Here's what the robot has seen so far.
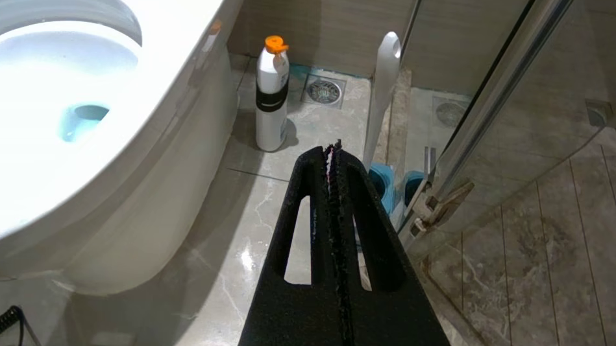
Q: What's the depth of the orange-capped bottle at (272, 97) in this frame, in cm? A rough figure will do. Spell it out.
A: seventy-nine centimetres
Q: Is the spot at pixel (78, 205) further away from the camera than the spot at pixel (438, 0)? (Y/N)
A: N
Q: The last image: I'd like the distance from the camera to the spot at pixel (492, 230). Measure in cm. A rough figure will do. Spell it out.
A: eighty-five centimetres
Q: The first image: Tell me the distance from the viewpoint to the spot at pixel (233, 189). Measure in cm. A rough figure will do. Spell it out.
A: eighty-six centimetres
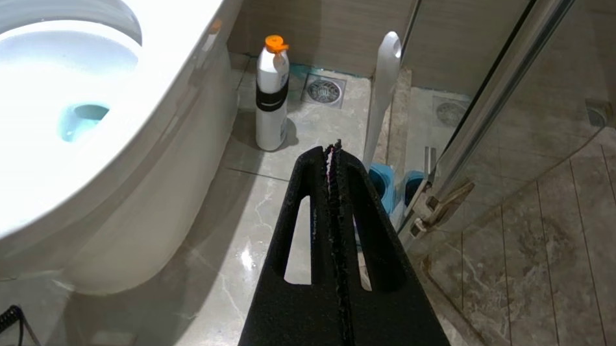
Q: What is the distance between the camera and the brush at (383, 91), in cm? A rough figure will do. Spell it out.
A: fifty-one centimetres
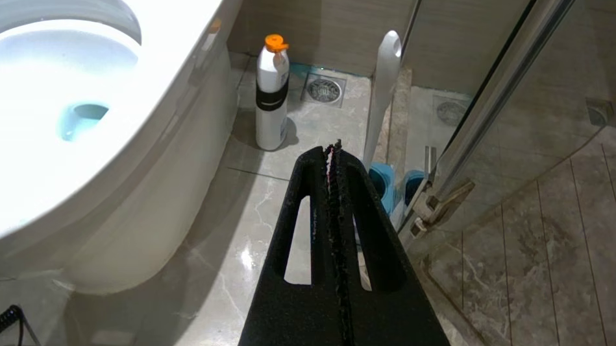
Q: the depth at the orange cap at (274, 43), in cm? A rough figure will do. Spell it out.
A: seventy-one centimetres
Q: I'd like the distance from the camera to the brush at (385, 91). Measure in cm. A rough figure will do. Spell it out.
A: fifty-two centimetres
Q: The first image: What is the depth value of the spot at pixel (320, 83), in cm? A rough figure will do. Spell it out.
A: one hundred six centimetres
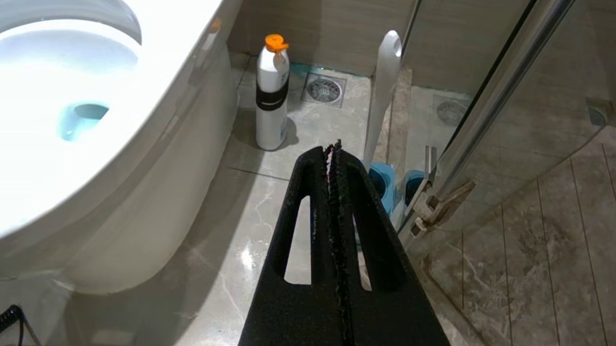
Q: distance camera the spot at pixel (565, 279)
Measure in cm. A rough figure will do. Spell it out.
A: eighty centimetres
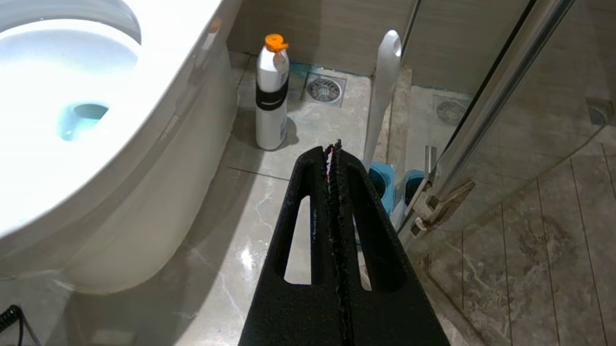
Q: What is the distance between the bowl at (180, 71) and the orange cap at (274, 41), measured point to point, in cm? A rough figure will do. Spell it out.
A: twenty-seven centimetres
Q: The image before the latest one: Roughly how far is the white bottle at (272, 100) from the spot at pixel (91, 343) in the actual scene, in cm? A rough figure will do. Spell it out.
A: fifty-three centimetres
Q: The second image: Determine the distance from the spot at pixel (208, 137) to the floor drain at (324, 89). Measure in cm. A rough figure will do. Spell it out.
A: thirty-six centimetres
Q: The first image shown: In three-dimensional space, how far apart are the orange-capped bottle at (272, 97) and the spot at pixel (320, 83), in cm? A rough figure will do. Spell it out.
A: thirty centimetres
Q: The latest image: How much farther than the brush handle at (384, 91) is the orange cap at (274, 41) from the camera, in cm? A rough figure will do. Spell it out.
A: nineteen centimetres
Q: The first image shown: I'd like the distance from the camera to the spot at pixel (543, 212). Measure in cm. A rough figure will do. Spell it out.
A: eighty-nine centimetres
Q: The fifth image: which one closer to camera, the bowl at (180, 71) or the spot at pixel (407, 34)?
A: the bowl at (180, 71)
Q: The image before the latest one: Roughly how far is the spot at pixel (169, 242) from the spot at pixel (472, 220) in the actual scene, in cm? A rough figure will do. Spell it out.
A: fifty-eight centimetres
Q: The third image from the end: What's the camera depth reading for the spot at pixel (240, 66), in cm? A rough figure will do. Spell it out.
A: one hundred seven centimetres
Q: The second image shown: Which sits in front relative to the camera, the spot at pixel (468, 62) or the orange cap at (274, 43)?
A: the orange cap at (274, 43)
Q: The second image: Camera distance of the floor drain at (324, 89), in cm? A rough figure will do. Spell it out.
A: one hundred five centimetres
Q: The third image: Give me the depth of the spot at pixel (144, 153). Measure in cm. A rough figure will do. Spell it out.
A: forty-five centimetres
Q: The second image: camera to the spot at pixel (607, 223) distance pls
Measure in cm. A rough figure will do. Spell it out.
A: eighty-nine centimetres
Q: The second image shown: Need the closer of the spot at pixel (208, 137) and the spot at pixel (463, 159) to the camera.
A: the spot at pixel (463, 159)
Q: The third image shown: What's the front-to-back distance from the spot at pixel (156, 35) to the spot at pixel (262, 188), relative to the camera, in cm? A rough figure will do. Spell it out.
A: thirty-six centimetres
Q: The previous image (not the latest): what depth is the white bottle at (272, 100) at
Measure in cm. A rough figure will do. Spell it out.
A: seventy-nine centimetres
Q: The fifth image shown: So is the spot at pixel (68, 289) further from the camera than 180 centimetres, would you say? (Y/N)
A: N
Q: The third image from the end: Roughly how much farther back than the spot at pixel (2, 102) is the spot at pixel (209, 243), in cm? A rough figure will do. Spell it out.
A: twenty-one centimetres
